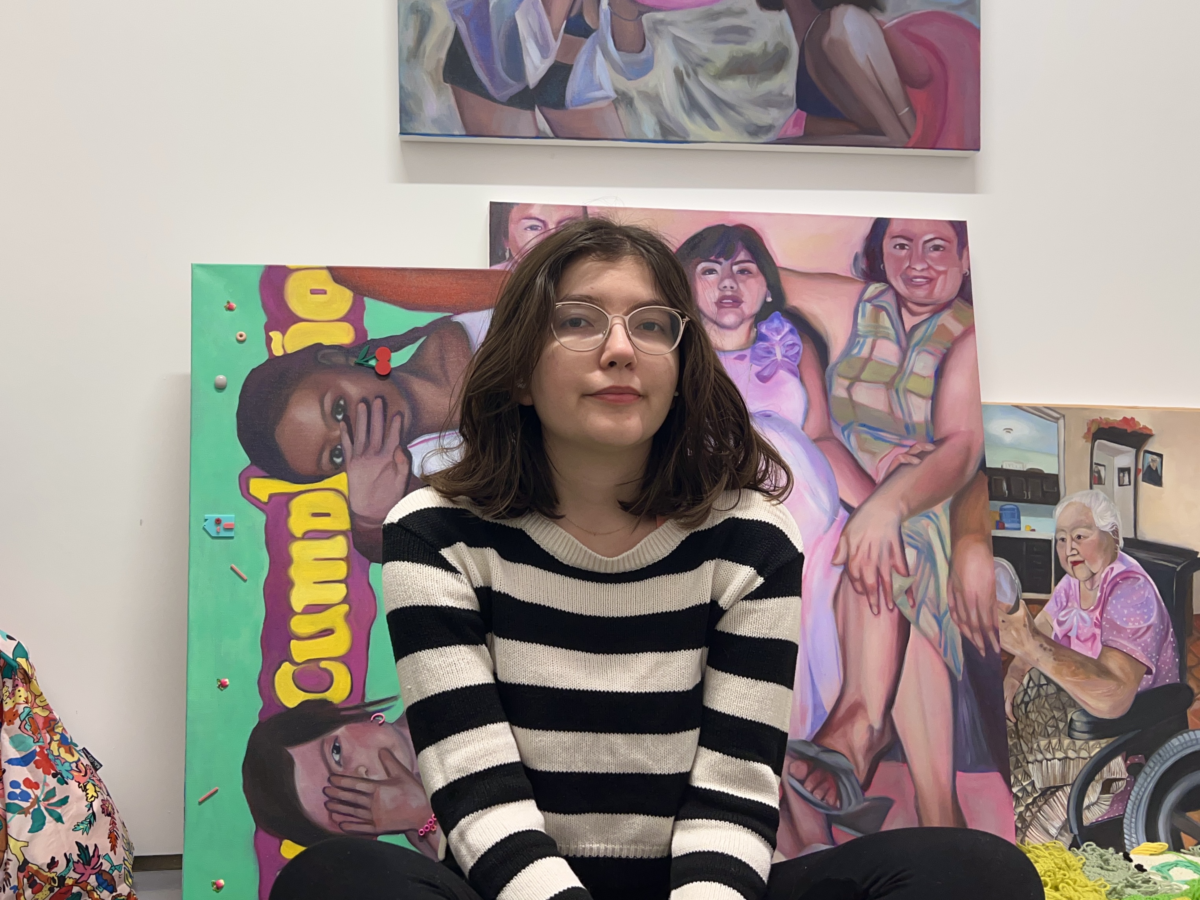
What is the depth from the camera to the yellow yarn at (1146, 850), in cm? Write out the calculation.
Opposite edges: (1130, 850), (1168, 847)
Physical size across the view ≈ 6.7 cm
Size in pixels = sqrt((1168 - 1130)^2 + (850 - 847)^2) = 38 px
Focal length ≈ 870 px
Distance = focal length * physical size / size in pixels = 870 * 6.7 / 38 = 153.4 cm
